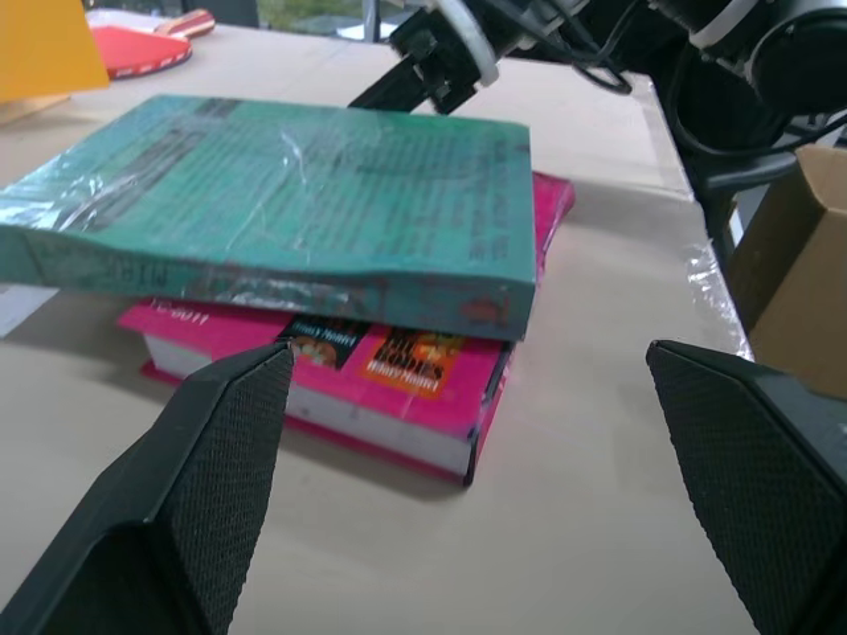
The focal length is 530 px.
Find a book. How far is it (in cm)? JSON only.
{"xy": [315, 211], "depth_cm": 23.5}
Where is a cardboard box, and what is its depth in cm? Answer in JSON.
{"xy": [786, 277], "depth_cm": 98.8}
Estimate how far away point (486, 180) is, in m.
0.257
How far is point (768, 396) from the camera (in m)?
0.071
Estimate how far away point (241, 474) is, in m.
0.075
